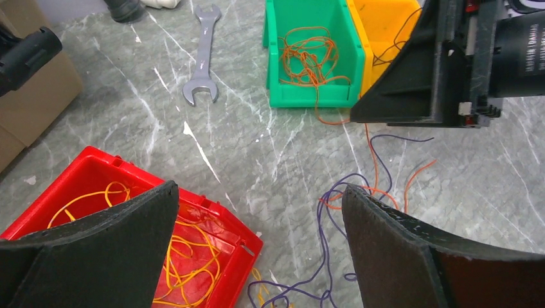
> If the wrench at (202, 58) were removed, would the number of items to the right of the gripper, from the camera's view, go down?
No
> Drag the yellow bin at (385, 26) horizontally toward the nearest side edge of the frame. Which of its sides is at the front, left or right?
Right
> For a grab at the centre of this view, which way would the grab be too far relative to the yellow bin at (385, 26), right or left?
Left
